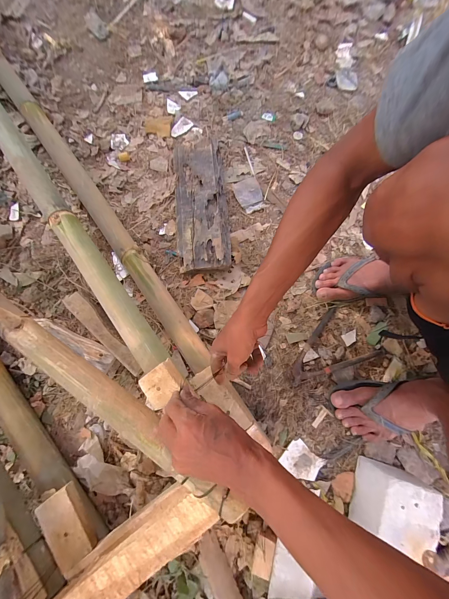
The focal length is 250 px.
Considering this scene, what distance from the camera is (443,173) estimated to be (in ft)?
0.636

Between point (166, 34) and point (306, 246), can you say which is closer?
point (306, 246)

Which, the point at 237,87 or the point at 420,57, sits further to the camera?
the point at 237,87

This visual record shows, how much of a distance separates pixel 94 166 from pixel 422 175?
0.833 metres

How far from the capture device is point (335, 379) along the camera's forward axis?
569 mm

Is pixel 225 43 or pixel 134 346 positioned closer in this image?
pixel 134 346

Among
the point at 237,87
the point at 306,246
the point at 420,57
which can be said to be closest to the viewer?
the point at 420,57

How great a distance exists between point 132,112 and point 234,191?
44.6 cm

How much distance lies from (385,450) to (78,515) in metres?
0.613

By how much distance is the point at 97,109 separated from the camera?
2.662 feet

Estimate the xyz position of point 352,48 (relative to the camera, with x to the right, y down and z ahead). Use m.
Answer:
(0.421, -0.823, 0.814)

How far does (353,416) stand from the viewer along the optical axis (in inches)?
20.61

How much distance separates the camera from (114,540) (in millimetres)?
429

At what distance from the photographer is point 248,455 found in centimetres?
29.7

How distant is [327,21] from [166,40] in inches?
22.39

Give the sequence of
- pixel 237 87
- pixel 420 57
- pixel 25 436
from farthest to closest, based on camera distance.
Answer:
pixel 237 87 > pixel 25 436 > pixel 420 57

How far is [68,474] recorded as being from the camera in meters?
0.508

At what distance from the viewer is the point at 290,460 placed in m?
0.518

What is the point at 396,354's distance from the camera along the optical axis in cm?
57.4

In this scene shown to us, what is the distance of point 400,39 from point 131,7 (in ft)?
3.043

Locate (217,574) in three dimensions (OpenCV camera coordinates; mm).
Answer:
(-13, 513, 464)

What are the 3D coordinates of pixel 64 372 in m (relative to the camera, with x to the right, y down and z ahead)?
(-0.263, 0.120, 0.409)

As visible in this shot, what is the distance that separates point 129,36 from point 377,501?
1.451 metres
